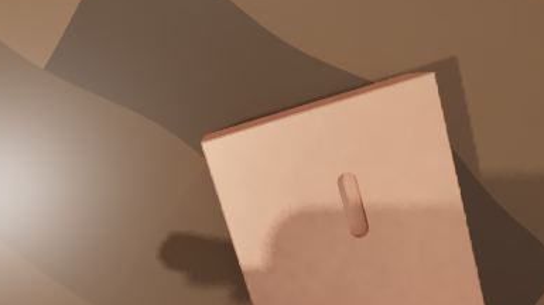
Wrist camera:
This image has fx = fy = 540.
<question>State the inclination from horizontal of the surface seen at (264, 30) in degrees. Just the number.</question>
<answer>0</answer>
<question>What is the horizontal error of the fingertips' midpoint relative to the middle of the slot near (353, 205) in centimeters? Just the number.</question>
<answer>6</answer>
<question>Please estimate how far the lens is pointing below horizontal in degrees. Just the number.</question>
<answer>82</answer>
